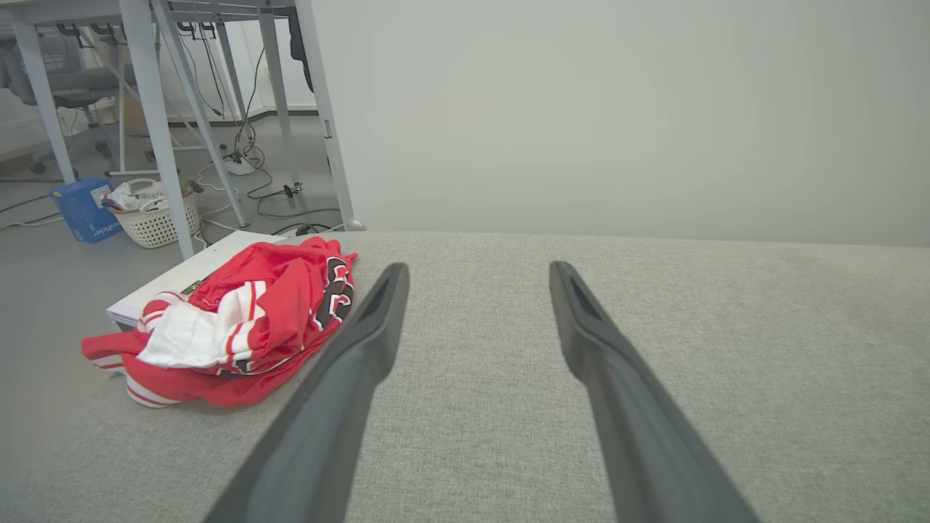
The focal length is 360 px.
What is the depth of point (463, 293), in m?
0.353
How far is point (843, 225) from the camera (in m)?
0.609
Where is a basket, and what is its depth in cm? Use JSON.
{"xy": [147, 226], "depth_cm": 112.8}
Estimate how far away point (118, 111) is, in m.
1.903
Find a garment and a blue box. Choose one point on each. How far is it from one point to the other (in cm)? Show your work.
Garment: pixel (218, 346), depth ≈ 22.1 cm
Blue box: pixel (91, 222), depth ≈ 118.5 cm
Gap across the image ≈ 116.1 cm
Depth gap = 118.5 - 22.1 = 96.4 cm
Distance = √(gap across the image² + depth gap²) = √(116.1² + 96.4²) = 150.9 cm
